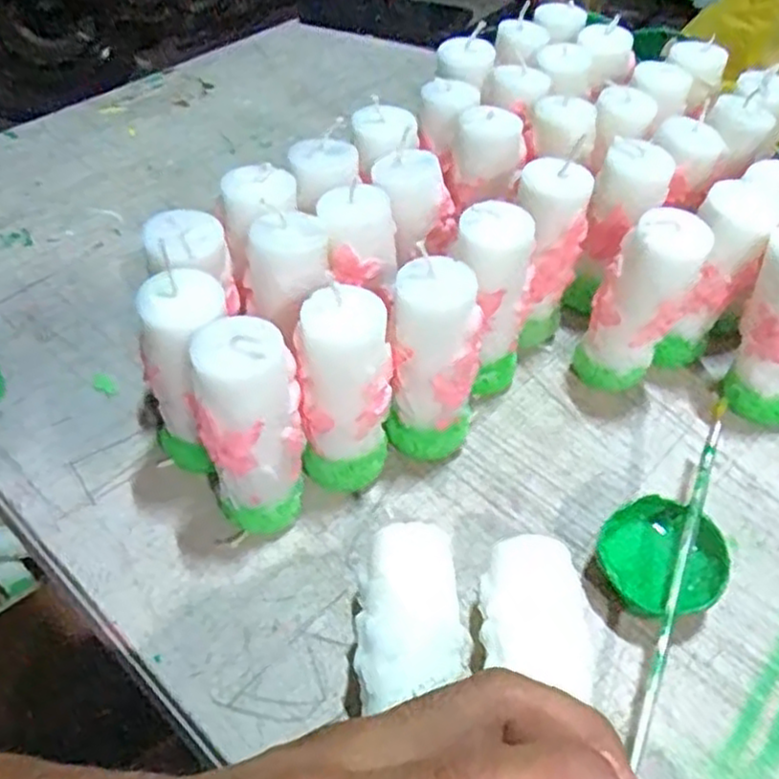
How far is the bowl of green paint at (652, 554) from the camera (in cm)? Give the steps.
Edges: (595, 556), (729, 556)
Physical size ≈ 6.1 cm
Size in pixels = 729 - 595 = 134 px
Focal length ≈ 740 px
Distance = focal length × physical size / size in pixels = 740 × 6.1 / 134 = 33.7 cm
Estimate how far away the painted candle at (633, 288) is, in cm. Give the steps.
Edges: (683, 210), (598, 389)
Physical size ≈ 10.5 cm
Size in pixels = √((683 - 598)² + (389 - 210)²) = 198 px
Distance = focal length × physical size / size in pixels = 740 × 10.5 / 198 = 39.2 cm
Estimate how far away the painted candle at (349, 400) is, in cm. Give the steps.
Edges: (337, 283), (355, 492)
Physical size ≈ 9.7 cm
Size in pixels = √((355 - 337)² + (492 - 283)²) = 210 px
Distance = focal length × physical size / size in pixels = 740 × 9.7 / 210 = 34.2 cm
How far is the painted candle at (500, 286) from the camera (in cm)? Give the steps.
Edges: (500, 200), (474, 396)
Physical size ≈ 10.3 cm
Size in pixels = √((500 - 474)² + (396 - 200)²) = 198 px
Distance = focal length × physical size / size in pixels = 740 × 10.3 / 198 = 38.5 cm
